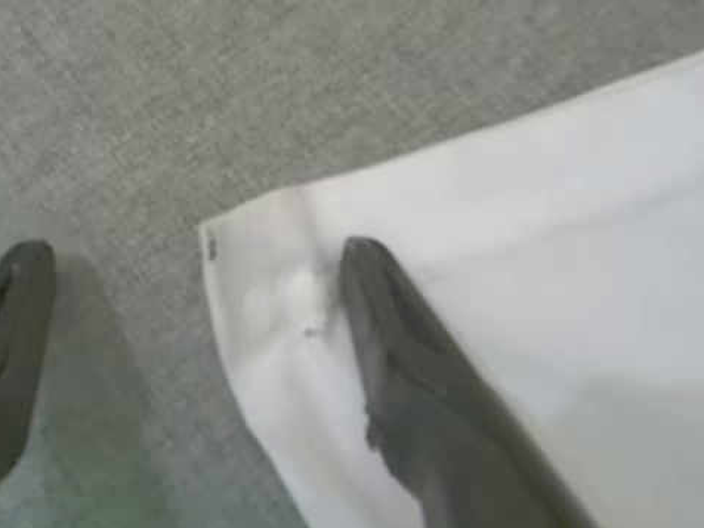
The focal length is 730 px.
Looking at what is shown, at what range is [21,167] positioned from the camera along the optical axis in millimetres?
94

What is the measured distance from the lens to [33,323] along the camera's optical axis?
8.2 cm

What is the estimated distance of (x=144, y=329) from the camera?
0.095 metres

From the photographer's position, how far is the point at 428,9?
106 mm

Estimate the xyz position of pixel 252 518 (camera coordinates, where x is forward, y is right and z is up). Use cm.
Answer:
(9.3, -1.3, -3.2)

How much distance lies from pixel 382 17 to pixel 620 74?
34 millimetres

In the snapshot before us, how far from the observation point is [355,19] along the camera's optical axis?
4.11 inches

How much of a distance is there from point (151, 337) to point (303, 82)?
0.042 metres

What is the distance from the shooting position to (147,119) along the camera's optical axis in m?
0.098

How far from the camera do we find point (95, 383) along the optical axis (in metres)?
0.093

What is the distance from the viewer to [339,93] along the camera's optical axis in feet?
0.336

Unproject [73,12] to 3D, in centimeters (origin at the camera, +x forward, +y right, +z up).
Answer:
(9.9, -4.1, 3.7)

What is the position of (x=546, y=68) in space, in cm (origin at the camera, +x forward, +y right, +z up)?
(10.6, 2.6, 2.7)

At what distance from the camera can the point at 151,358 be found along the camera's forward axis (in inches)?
3.74

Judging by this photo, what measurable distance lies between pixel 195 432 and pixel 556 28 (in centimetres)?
7.5
